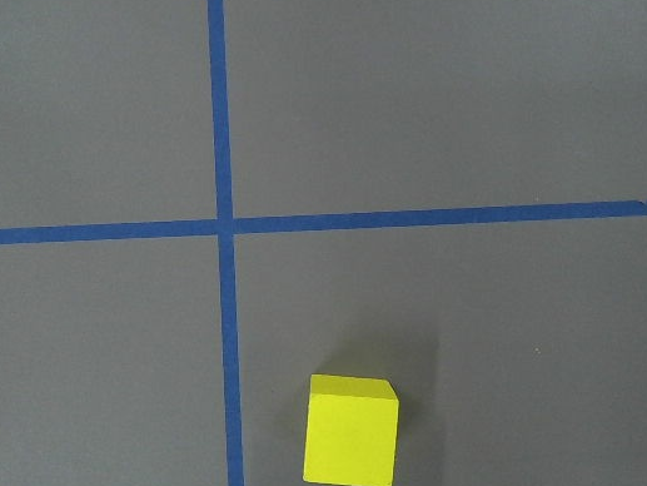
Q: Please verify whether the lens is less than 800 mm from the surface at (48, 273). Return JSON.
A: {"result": true}
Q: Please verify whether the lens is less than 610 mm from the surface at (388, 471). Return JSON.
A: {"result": true}
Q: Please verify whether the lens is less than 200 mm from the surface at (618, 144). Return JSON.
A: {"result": false}
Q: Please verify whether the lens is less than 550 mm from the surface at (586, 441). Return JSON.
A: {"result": true}
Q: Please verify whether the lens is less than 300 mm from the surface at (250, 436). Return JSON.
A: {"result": false}
